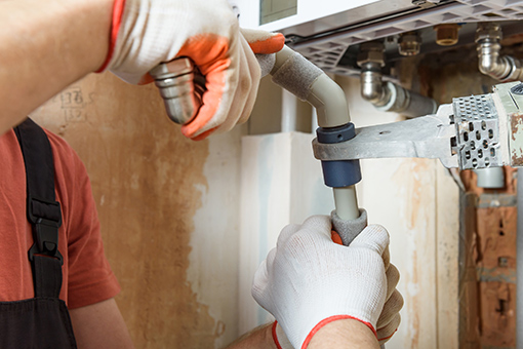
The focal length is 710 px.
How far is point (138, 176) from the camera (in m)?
1.048
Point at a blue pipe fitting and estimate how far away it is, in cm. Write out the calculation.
Location: (340, 166)
Endpoints: (334, 127), (343, 186)
Size in pixels = √((343 - 334)² + (186 - 127)²) = 60 px
Physical size ≈ 6.3 cm
Depth = focal length · physical size / size in pixels = 710 · 6.3 / 60 = 74.5 cm
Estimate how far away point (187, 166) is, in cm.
111.2
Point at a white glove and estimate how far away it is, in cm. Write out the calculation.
Location: (390, 303)
Endpoints: (387, 341), (388, 246)
Size in pixels = √((388 - 387)² + (341 - 246)²) = 95 px
Physical size ≈ 10.4 cm
Depth = focal length · physical size / size in pixels = 710 · 10.4 / 95 = 77.7 cm
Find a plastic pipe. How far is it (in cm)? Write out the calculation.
Location: (324, 106)
Endpoints: (285, 46), (359, 212)
Size in pixels = √((359 - 285)² + (212 - 46)²) = 182 px
Physical size ≈ 19.1 cm
Depth = focal length · physical size / size in pixels = 710 · 19.1 / 182 = 74.5 cm
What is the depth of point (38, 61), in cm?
54.0
